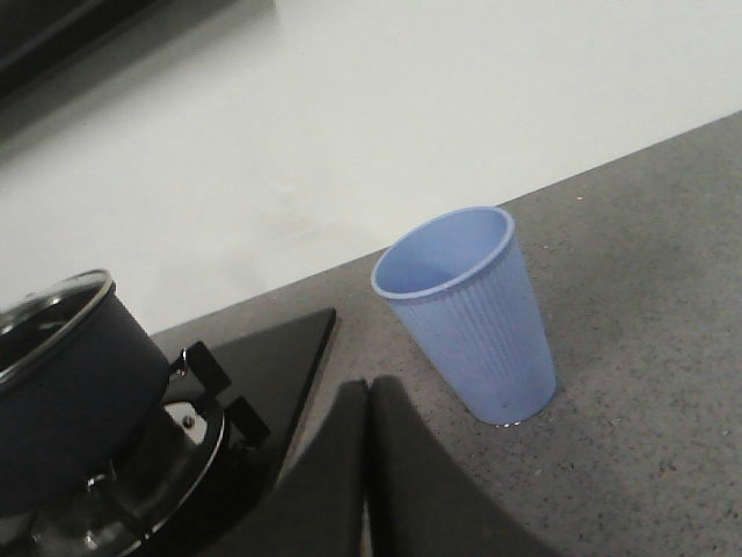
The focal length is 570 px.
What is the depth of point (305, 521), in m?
0.061
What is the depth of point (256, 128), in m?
0.577
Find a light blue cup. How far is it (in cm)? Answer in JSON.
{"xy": [452, 322], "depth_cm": 27.7}
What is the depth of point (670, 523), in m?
0.239
